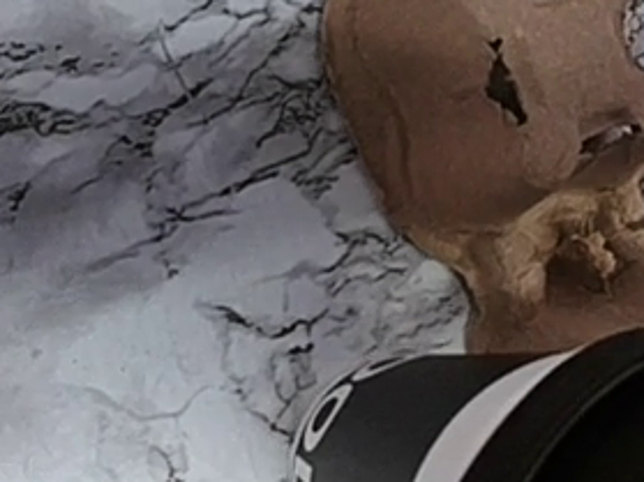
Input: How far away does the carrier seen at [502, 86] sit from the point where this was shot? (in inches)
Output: 7 in
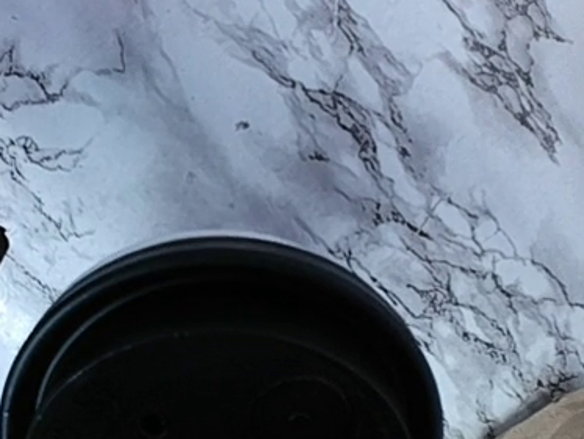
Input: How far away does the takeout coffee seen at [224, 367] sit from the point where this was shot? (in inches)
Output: 3 in
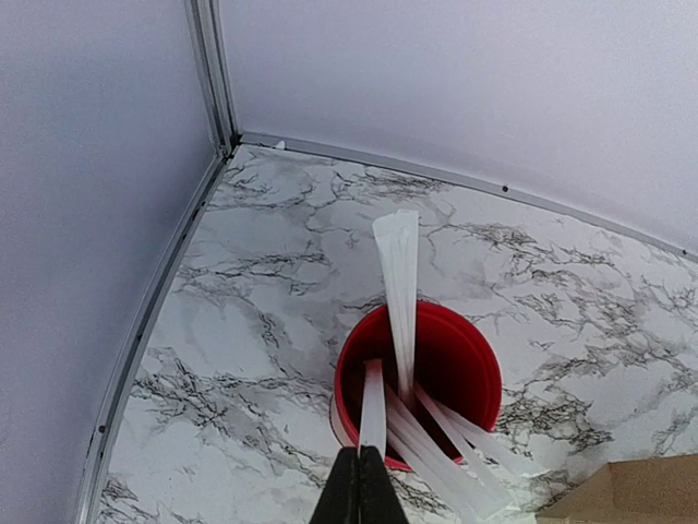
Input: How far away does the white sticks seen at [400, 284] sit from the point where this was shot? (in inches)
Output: 8 in
